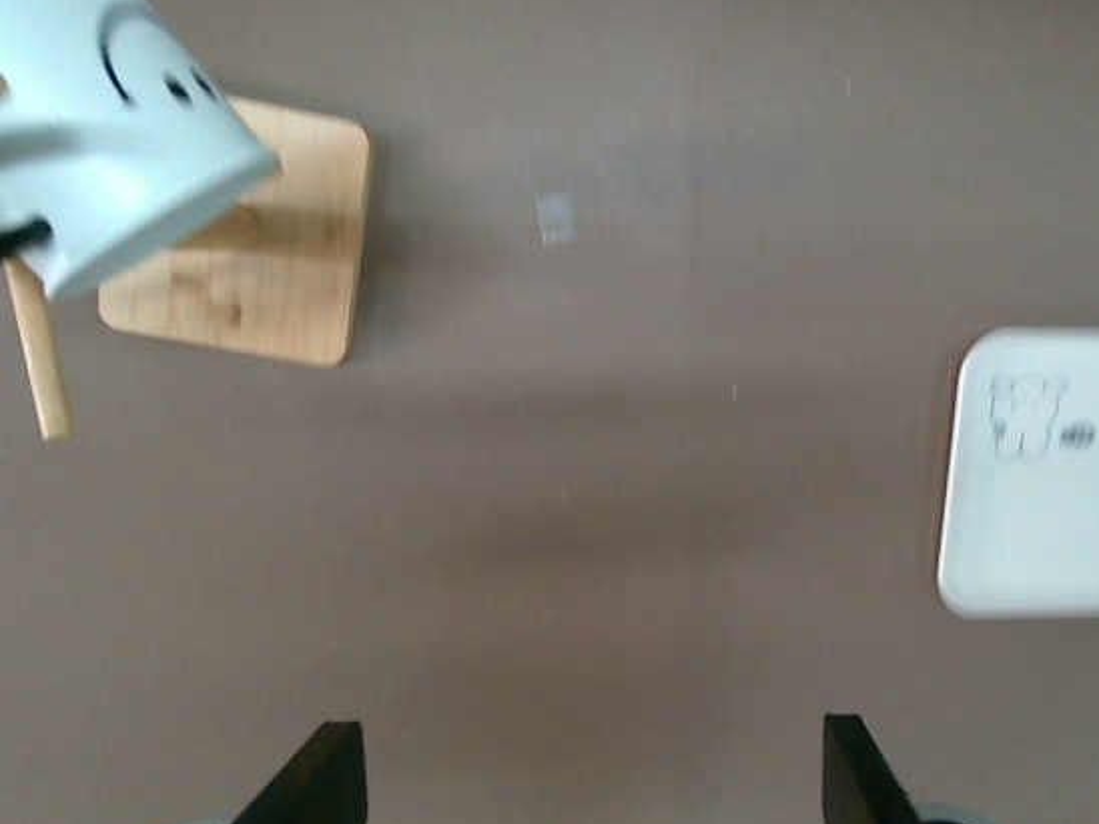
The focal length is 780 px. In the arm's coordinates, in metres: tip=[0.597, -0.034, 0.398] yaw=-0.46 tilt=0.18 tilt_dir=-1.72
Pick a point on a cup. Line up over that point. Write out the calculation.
Cup: at (109, 103)
Going straight down, the gripper lands at: (601, 385)
Error right in the image ~ -0.158 m
Error up in the image ~ 0.148 m
Image right, in the arm's axes = (cos(yaw), sin(yaw)) = (cos(-0.46), sin(-0.46)) = (0.896, -0.444)
Image up, in the arm's axes = (-sin(yaw), cos(yaw)) = (0.444, 0.896)
Move = error right * image right + error up * image up = -0.158 * (0.896, -0.444) + 0.148 * (0.444, 0.896) = (-0.076, 0.203) m
Target = tip + move = (0.597, -0.034) + (-0.076, 0.203) = (0.521, 0.169) m
Length of the move = sqrt((-0.076)**2 + 0.203**2) = 0.217 m
Lined up before the move (within 0.02 m)? 0.217 >= 0.02, so no
